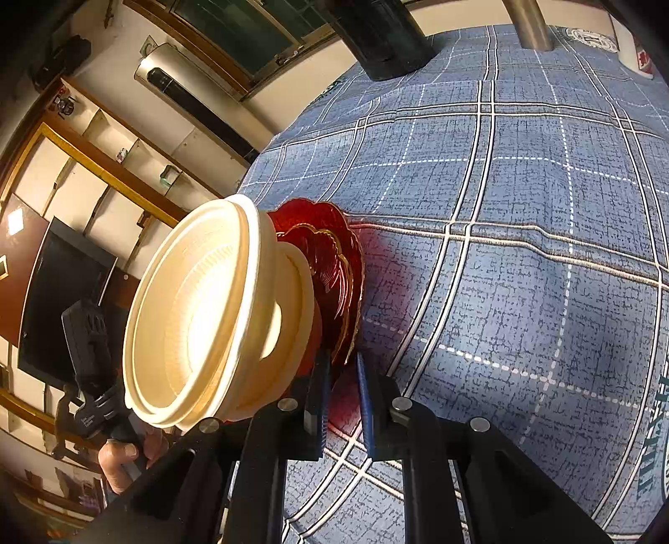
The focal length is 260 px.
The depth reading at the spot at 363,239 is 20.2 centimeters.
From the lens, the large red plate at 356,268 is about 14.2 centimeters away.
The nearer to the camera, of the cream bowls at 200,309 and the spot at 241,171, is the cream bowls at 200,309.
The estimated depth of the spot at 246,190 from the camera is 41.7 centimeters.
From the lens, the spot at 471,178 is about 16.9 centimeters away.
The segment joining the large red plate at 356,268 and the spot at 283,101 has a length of 200.5 centimeters.
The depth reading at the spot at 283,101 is 152.5 centimeters.
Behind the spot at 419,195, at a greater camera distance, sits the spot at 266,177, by 19.4 centimeters.
